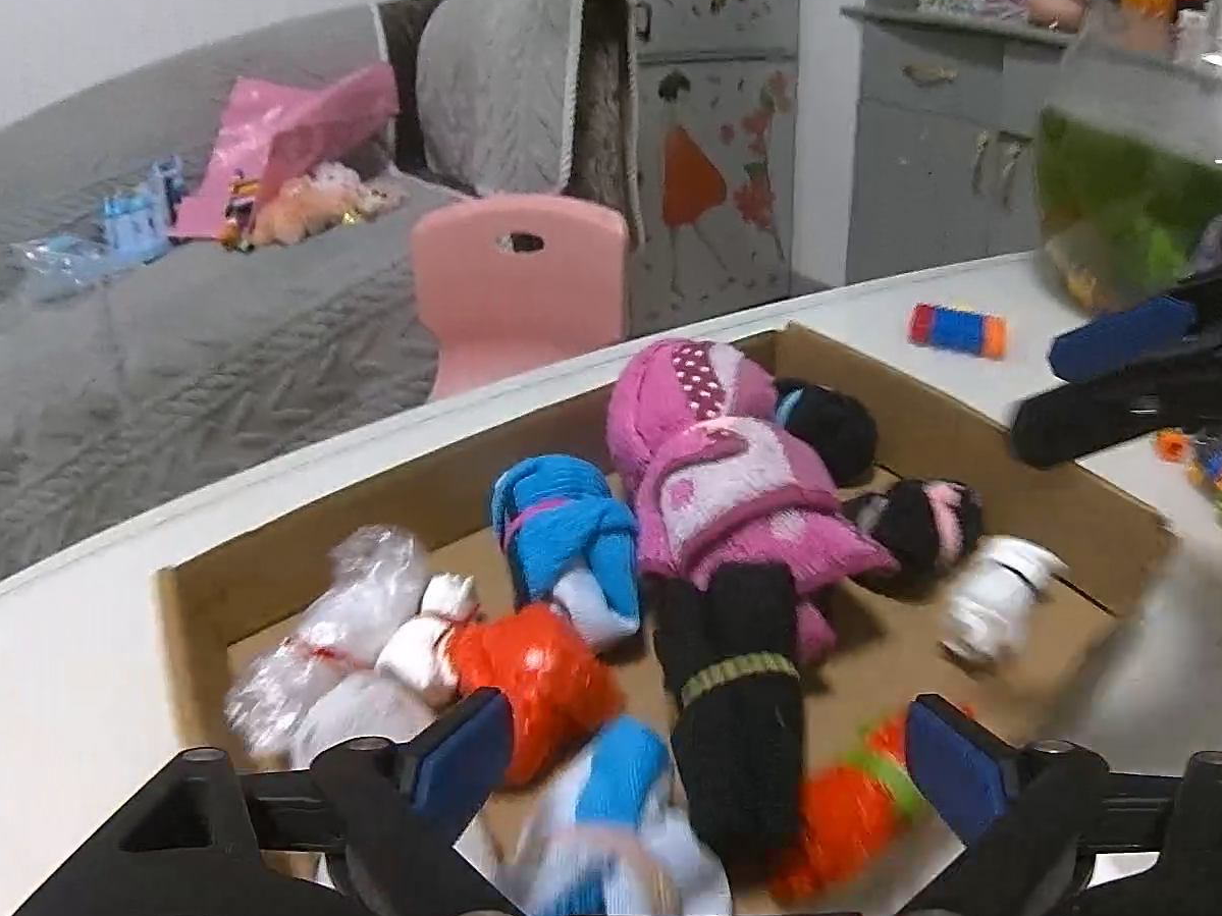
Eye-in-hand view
Prompt: Swinging the camera to the left, is the cardboard box at <193, 644> lost from view later or earlier than the middle of the current shot?
Response: Later.

Prompt: Suppose the left side of the image were blacked out. Would the part of the cardboard box at <193, 644> be hidden?
Response: Yes.

